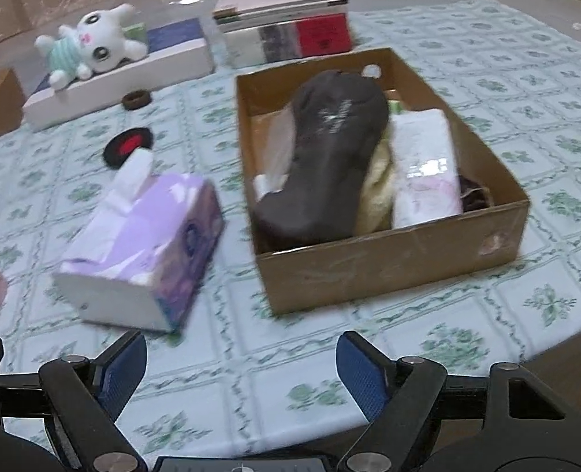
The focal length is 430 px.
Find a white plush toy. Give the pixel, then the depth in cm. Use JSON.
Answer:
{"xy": [95, 47], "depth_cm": 63.5}

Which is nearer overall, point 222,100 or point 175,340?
point 175,340

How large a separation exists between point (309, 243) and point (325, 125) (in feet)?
0.312

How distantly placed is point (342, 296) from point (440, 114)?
177 mm

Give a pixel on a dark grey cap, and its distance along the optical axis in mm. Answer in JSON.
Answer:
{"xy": [323, 165], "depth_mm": 306}

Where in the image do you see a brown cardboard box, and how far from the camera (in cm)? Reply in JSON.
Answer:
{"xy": [387, 275], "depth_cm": 31.5}

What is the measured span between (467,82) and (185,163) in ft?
1.393

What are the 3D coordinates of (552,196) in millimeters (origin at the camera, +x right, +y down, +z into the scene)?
(273, -40, 388)

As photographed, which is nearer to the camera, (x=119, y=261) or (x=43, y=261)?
(x=119, y=261)

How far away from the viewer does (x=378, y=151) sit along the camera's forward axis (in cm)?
33.3

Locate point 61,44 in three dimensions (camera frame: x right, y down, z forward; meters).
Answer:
(-0.396, -0.344, 0.634)

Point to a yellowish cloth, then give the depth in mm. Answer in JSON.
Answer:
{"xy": [378, 194], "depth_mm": 336}

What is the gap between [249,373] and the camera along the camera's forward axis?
296 mm

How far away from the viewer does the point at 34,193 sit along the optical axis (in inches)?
20.63

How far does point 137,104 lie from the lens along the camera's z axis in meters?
0.657

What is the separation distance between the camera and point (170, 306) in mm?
313

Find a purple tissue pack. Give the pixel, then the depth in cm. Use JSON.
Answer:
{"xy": [150, 246], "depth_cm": 30.7}

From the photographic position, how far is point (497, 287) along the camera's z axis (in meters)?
0.317

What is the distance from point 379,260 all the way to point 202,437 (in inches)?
6.72

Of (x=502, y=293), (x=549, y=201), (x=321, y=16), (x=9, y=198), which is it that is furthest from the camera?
(x=321, y=16)

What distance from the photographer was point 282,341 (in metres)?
0.313

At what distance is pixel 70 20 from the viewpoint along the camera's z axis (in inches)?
65.79

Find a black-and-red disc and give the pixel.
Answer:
[127, 145]
